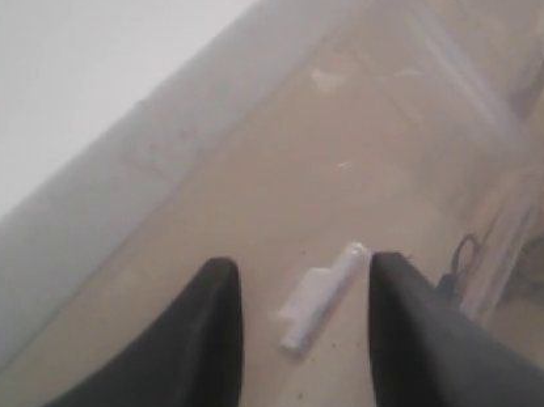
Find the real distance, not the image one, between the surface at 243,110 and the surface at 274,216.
Roughly 1.0 inches.
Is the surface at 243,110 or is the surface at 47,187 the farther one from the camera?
The surface at 243,110.
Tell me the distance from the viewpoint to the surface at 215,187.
Roughly 5.3 inches.
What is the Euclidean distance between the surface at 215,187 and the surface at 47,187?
Roughly 1.3 inches.
